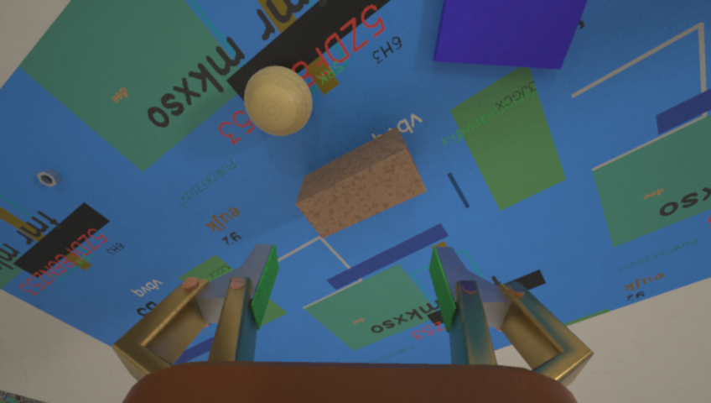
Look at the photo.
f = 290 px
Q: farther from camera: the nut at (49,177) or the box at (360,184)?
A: The nut.
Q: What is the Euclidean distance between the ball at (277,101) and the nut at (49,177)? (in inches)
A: 6.9 inches.
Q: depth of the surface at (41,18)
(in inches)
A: 5.7 inches.
